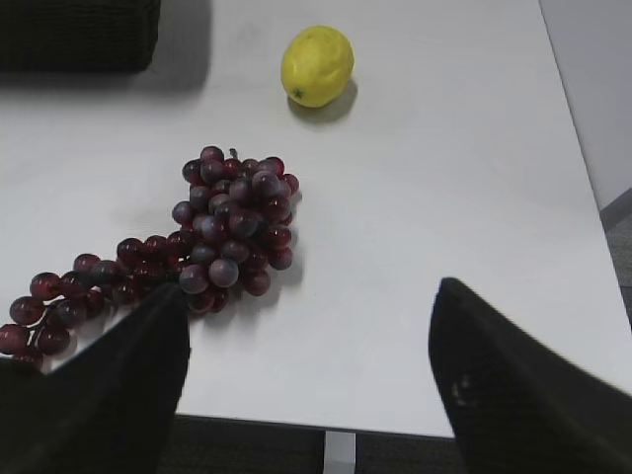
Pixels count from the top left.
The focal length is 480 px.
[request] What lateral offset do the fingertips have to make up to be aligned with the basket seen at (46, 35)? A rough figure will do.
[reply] Looks like 21 cm to the left.
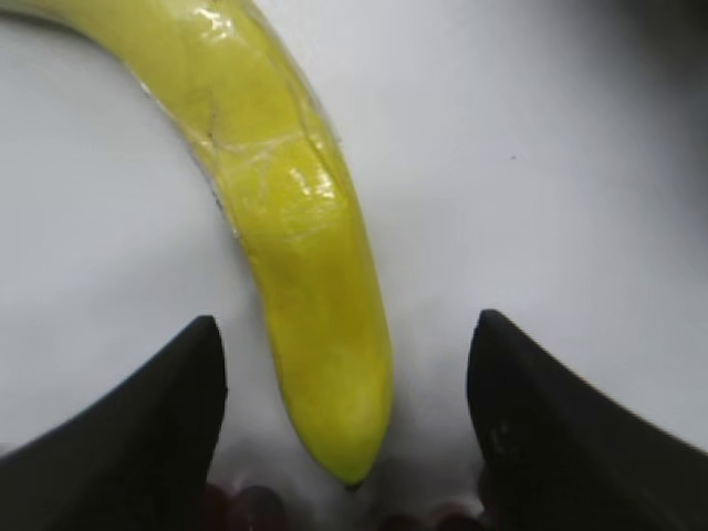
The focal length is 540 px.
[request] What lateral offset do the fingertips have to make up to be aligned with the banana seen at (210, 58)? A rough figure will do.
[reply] Looks like 3 cm to the left.
